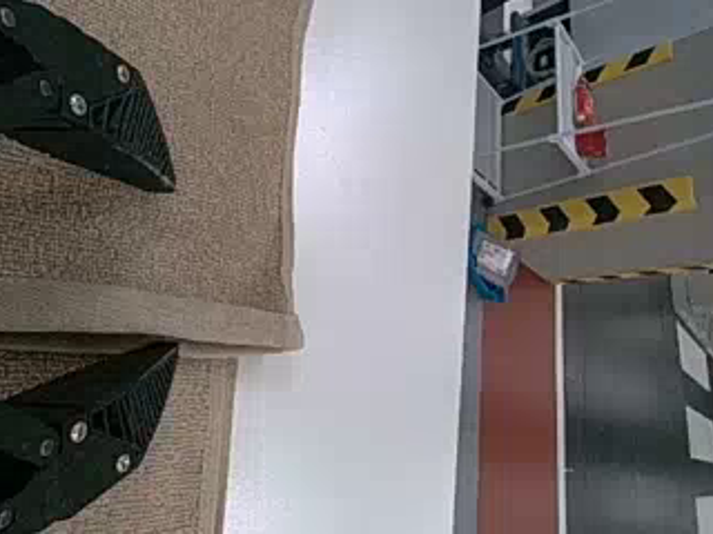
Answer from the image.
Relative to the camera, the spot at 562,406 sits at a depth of 9.0 feet.
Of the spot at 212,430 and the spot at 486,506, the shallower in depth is the spot at 212,430.
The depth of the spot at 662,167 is 5.9 feet.
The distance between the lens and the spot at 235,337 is 0.7 feet.
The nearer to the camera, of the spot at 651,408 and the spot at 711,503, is the spot at 651,408.
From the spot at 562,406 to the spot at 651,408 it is 7.0 feet.
